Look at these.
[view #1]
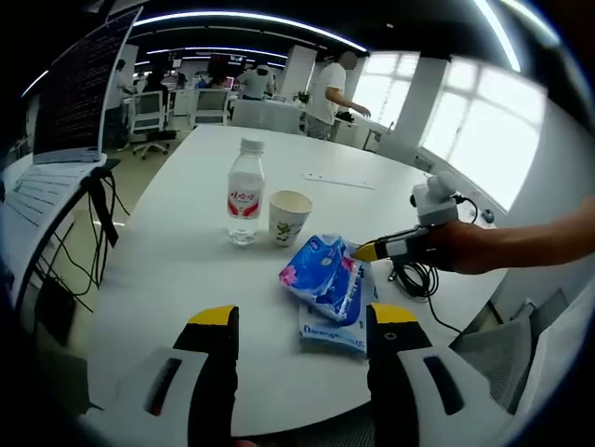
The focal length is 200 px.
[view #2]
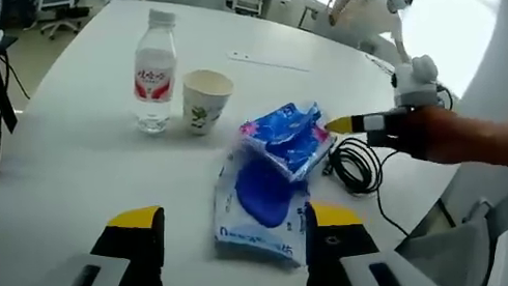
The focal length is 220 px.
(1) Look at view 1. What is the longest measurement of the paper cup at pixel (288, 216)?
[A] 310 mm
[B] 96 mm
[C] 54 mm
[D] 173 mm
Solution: B
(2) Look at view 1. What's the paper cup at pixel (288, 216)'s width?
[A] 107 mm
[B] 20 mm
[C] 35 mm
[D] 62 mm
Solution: D
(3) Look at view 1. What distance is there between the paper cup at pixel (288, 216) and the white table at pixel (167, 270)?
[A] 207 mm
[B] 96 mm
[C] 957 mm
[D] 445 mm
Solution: A
